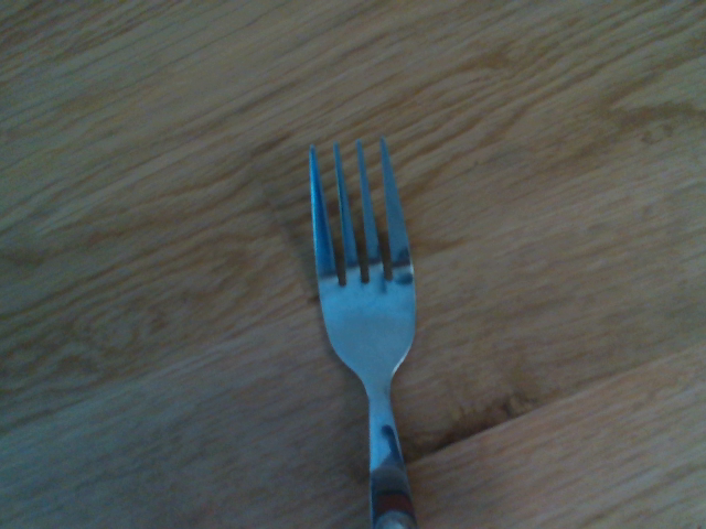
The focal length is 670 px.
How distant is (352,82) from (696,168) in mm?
101

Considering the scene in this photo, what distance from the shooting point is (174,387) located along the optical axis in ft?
0.631

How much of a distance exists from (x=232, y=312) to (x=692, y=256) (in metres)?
0.129

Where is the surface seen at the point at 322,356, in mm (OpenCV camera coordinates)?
(-8, 26, 190)

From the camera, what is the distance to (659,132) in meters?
0.191

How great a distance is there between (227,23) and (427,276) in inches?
3.96

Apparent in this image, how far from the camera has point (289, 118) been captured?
203 mm

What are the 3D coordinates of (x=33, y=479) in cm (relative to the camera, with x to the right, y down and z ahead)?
(-9.0, 6.1, 19.1)

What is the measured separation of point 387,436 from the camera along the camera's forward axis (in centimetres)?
17.5

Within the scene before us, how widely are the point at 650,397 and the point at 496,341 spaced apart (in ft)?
0.139

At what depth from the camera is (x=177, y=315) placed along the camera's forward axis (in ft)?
0.643

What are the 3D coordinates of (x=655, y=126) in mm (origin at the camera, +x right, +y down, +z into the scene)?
(86, -40, 191)

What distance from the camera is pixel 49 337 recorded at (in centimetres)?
19.9

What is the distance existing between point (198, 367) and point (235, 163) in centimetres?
6.2

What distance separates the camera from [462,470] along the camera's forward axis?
0.596 feet

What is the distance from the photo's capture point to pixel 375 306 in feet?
0.612

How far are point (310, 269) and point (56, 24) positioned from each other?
114 mm

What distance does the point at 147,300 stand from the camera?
0.198m
